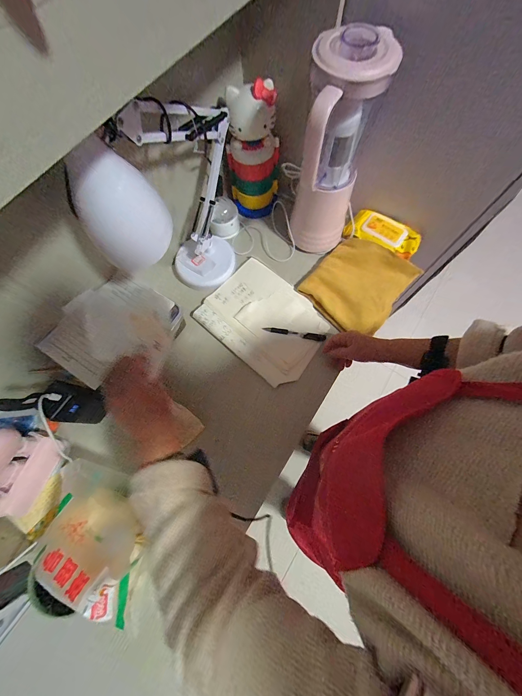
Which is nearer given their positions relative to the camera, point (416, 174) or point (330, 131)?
point (330, 131)

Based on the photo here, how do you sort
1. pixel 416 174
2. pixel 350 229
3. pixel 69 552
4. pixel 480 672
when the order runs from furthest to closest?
1. pixel 350 229
2. pixel 416 174
3. pixel 69 552
4. pixel 480 672

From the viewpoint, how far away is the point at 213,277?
0.632 m

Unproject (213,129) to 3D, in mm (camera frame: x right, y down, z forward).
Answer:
(-87, -400, 479)

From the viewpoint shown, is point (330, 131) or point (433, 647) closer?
point (433, 647)

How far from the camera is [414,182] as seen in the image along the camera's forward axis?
550mm

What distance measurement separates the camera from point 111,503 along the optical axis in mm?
422

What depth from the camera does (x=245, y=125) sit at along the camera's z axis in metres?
0.516

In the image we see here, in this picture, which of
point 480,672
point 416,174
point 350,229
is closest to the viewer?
point 480,672

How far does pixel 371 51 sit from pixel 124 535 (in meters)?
0.769

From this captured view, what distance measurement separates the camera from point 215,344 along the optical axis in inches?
23.56

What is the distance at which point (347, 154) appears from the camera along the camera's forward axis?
491mm

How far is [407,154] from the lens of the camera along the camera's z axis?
0.494 m

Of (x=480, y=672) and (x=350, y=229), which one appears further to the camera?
(x=350, y=229)

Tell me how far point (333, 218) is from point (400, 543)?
577 millimetres

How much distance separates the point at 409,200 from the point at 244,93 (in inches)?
16.08

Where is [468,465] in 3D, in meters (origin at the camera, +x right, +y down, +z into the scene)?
(0.149, 0.085, 0.189)

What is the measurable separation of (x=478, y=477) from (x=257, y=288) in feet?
1.730

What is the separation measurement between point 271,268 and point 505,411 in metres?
0.535

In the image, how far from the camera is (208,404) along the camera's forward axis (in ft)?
1.841

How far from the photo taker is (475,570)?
13.9cm

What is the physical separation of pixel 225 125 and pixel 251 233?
0.232 metres

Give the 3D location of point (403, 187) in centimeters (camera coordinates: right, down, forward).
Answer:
(31.0, -34.8, 57.0)
